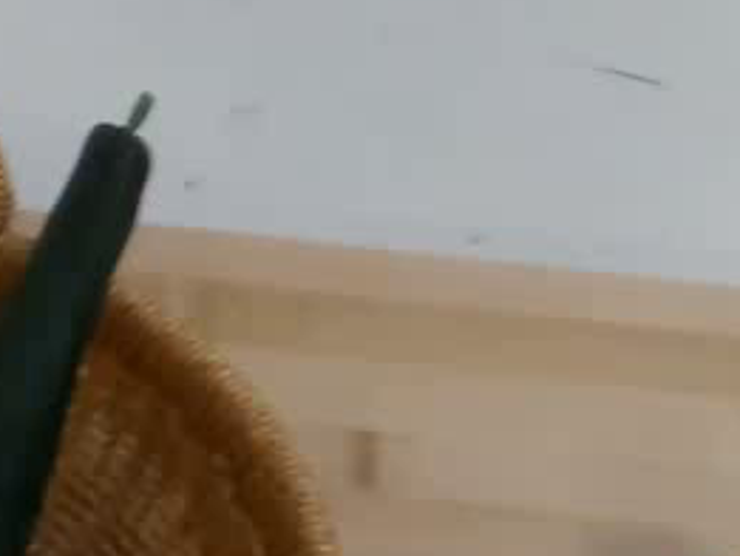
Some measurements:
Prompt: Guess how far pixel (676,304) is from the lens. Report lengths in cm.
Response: ~56 cm

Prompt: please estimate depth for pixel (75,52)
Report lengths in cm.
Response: ~62 cm

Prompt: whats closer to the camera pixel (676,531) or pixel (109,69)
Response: pixel (676,531)

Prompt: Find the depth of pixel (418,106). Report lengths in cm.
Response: ~63 cm

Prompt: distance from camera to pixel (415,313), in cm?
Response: ~55 cm

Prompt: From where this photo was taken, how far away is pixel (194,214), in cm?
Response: ~58 cm

